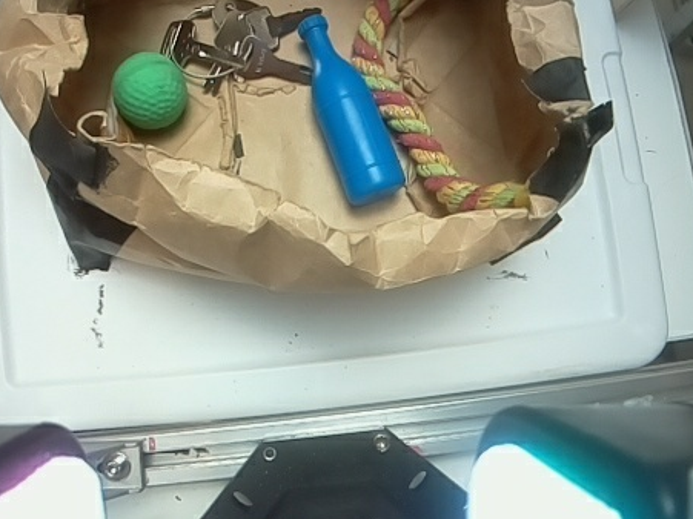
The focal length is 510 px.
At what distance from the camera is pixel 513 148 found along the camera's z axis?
11.41 inches

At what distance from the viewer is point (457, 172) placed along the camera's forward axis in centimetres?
29.4

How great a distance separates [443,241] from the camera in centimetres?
20.6

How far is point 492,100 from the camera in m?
0.301

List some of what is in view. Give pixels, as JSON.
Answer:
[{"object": "blue toy", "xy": [349, 131]}, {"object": "rope", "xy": [407, 102]}]

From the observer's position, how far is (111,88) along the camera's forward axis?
275 mm

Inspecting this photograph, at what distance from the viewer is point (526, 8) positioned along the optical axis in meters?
0.211

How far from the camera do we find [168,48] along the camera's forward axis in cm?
28.7
